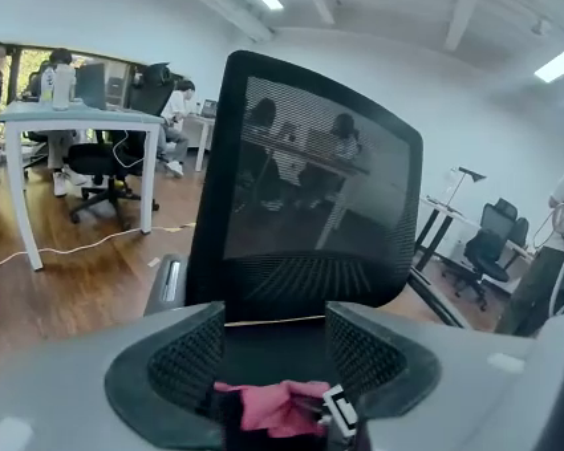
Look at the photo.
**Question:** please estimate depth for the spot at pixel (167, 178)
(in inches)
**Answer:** 82.2

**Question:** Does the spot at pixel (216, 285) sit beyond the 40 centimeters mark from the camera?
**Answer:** No.

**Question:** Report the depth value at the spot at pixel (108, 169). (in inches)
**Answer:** 37.6

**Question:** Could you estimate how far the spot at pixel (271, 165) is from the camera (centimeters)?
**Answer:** 30.1

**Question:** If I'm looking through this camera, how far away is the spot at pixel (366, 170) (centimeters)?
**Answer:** 37.8

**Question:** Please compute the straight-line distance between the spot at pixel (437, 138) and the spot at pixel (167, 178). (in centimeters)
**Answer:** 328.6

